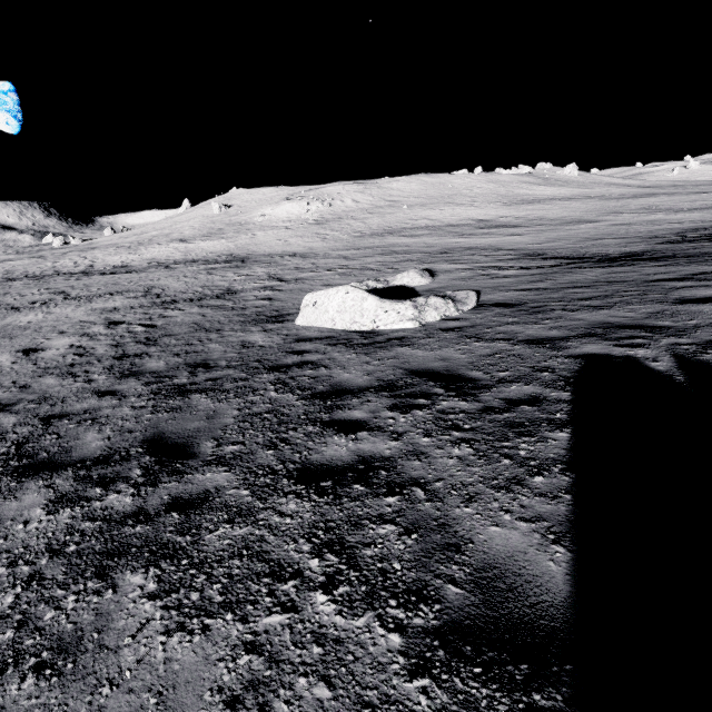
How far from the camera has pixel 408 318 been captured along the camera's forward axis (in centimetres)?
944

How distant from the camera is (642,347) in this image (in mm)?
5746

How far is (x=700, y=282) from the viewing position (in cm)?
952

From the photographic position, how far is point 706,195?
44.3m

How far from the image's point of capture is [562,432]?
3816 millimetres

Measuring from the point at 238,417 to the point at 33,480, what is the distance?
254 centimetres

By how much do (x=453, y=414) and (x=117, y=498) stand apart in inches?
157

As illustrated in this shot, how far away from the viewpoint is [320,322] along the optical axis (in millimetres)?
10852

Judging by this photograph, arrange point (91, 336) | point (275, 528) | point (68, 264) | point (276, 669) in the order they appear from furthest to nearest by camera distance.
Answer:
point (68, 264) > point (91, 336) > point (275, 528) > point (276, 669)

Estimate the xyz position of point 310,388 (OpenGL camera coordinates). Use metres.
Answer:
(-0.78, -0.57, -6.13)

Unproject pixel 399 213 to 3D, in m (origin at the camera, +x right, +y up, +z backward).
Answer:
(6.21, 20.19, -50.28)

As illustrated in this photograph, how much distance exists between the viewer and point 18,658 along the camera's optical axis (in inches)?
90.7

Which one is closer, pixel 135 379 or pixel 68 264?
pixel 135 379

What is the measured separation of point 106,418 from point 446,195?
200 ft

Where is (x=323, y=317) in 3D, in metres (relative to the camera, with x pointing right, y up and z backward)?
(-0.99, 1.16, -10.78)

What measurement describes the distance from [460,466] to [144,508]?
322 centimetres

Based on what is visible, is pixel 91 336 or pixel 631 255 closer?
pixel 91 336

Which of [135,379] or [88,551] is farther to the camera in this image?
[135,379]

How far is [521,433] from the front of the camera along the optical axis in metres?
3.92

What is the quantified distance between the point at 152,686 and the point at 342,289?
938 cm

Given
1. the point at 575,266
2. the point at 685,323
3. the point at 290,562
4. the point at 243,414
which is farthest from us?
the point at 575,266

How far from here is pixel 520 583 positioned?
227 centimetres

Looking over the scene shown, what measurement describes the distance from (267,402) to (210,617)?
3.65m
